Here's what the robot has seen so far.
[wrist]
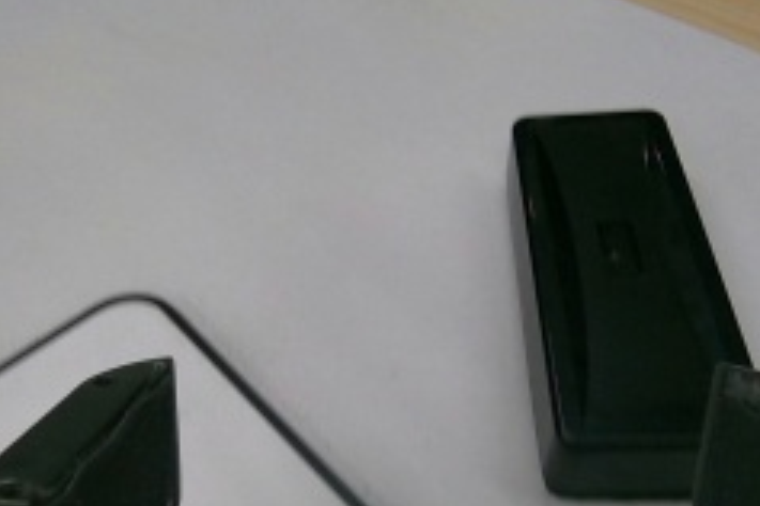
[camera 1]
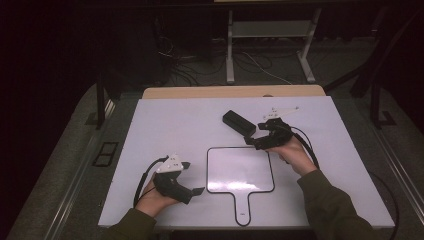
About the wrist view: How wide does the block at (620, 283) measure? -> 51mm.
